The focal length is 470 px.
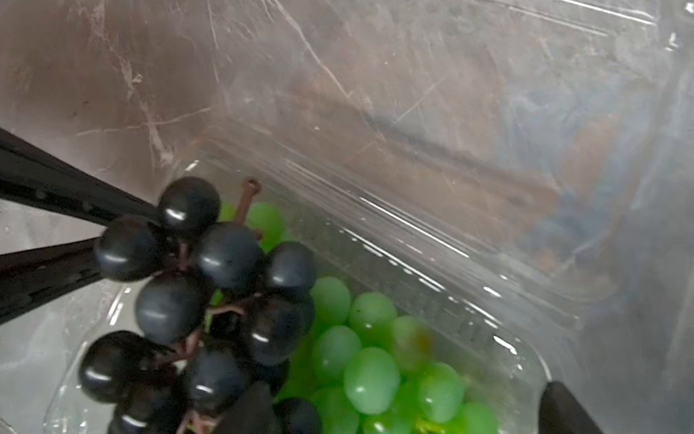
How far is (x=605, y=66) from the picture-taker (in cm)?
18.1

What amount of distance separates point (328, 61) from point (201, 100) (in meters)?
0.08

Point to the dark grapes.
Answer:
(200, 285)

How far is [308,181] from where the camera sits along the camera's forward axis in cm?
24.0

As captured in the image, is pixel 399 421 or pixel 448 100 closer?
pixel 399 421

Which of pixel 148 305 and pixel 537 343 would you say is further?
pixel 537 343

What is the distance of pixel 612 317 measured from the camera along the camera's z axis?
17.3 cm

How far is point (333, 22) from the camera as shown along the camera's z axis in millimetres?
245

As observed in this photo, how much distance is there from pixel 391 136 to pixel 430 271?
0.06 metres

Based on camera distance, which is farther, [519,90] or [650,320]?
[519,90]

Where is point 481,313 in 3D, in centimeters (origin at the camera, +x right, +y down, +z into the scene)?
(5.7, 3.6, 19.6)

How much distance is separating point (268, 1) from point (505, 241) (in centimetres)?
18.5

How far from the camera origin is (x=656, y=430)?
16.4 centimetres

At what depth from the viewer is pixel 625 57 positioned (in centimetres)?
17.8

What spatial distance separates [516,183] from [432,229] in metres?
0.04

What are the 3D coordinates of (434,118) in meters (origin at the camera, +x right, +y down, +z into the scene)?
(0.042, -0.044, 0.214)

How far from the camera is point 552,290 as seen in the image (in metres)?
0.18

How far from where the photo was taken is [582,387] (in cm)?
17.6
